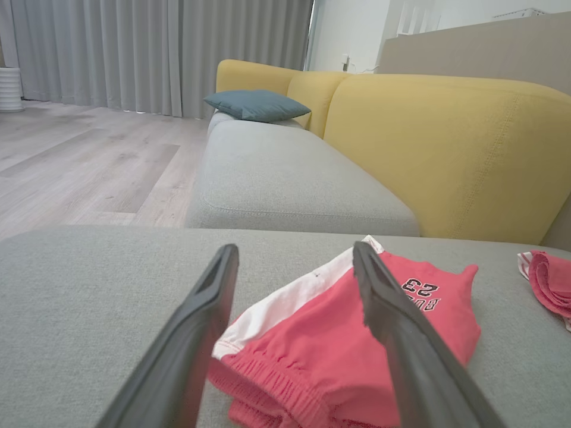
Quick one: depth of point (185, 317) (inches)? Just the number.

2.9

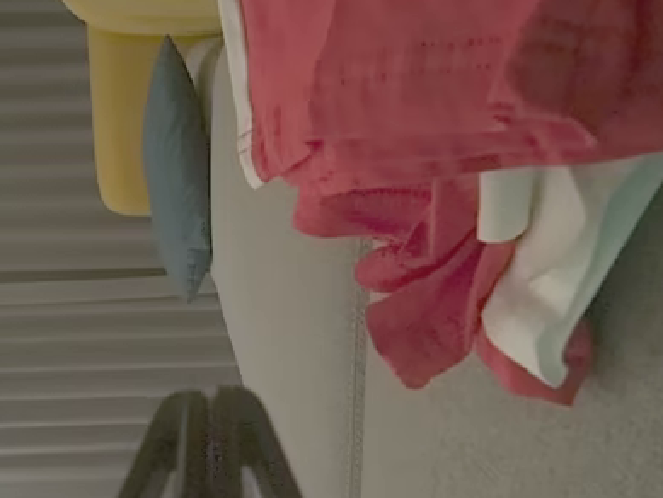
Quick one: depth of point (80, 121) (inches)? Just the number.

149.0

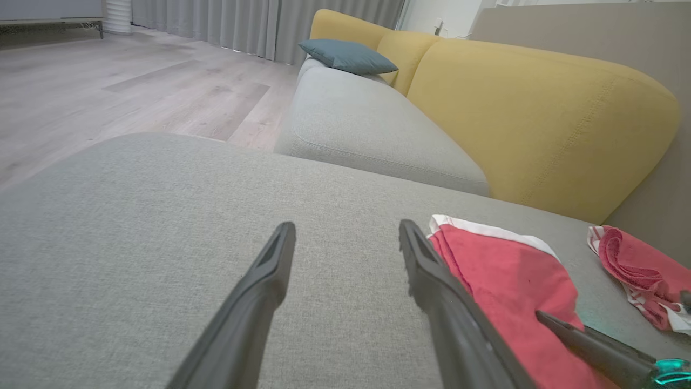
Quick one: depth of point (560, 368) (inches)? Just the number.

6.7

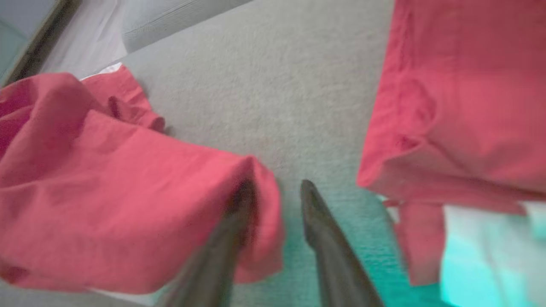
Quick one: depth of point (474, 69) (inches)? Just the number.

3.3

